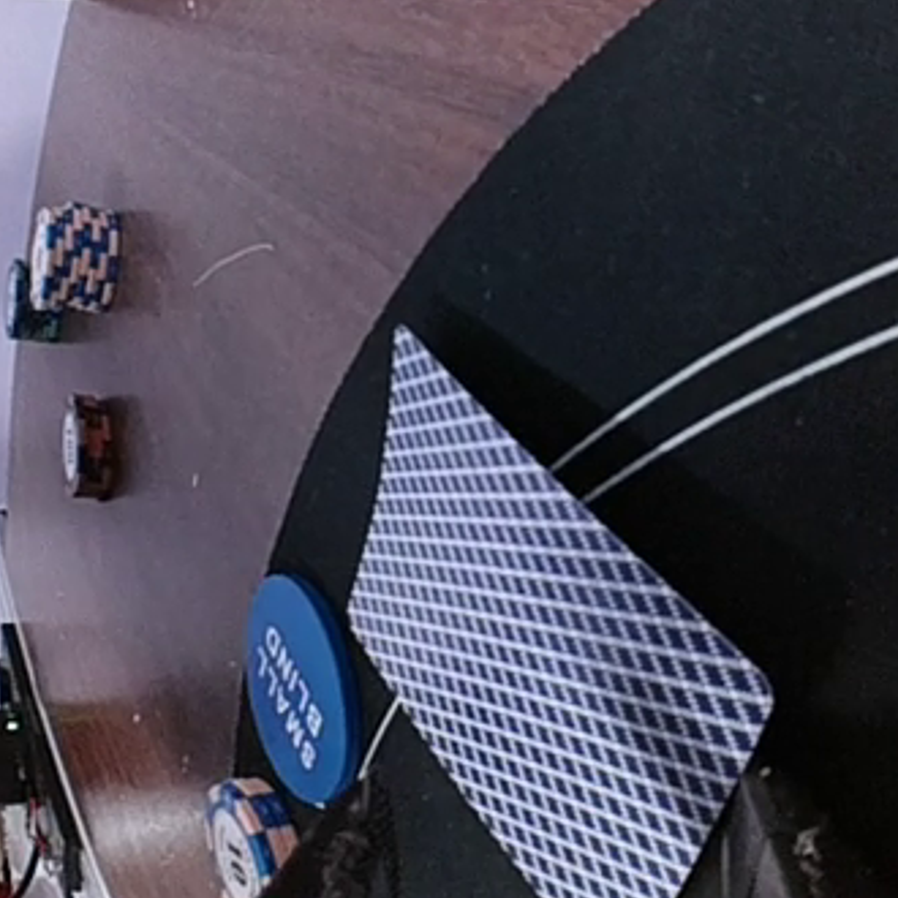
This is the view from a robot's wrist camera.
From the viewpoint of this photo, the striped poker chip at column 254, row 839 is 0.178m away.
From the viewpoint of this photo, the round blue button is 0.173m away.
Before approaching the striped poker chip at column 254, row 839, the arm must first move 0.069m left and 0.090m down.
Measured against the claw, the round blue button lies left.
